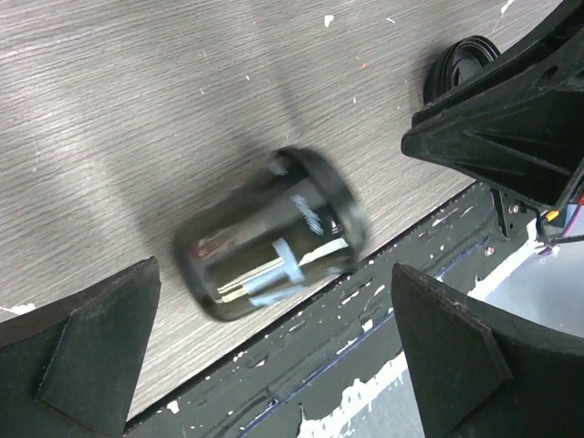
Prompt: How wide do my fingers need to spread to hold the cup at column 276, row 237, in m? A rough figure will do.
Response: 0.07 m.

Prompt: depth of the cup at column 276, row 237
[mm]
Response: 208 mm.

